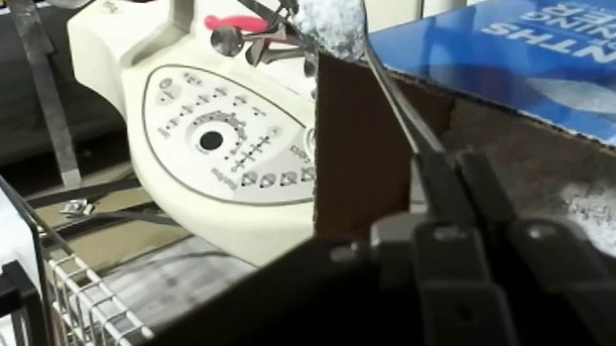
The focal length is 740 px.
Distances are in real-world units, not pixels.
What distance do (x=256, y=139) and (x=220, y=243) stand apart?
116 millimetres

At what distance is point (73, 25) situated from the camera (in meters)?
1.096

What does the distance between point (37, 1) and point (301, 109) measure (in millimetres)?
608

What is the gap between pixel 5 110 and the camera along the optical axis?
4.138ft

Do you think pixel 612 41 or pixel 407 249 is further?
pixel 612 41

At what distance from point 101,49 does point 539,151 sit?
0.731 metres

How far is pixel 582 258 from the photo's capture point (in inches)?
4.77

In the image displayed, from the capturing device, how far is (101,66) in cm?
105.4

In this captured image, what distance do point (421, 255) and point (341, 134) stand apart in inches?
11.38

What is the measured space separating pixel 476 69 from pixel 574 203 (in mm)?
189

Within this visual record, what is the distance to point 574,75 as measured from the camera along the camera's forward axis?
0.310 meters

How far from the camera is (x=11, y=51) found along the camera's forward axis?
1207mm

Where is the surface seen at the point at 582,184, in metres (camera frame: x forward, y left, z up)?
(0.463, -0.172, -0.007)

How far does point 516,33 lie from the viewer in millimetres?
371

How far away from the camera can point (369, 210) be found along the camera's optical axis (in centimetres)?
45.7

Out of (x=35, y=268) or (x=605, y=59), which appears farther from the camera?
(x=35, y=268)

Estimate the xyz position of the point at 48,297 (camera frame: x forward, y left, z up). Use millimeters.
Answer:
(689, 235, -112)

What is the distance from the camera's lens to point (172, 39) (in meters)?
0.964

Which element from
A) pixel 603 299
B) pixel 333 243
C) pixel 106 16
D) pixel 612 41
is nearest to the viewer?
pixel 603 299

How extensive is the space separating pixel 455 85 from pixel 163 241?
98.1 cm

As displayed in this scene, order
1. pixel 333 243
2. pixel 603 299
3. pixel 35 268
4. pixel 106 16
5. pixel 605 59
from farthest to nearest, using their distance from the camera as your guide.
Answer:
pixel 106 16, pixel 35 268, pixel 605 59, pixel 333 243, pixel 603 299

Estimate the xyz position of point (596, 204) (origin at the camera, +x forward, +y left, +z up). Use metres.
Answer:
(0.460, -0.179, -0.019)

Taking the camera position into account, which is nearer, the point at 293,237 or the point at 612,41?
the point at 612,41
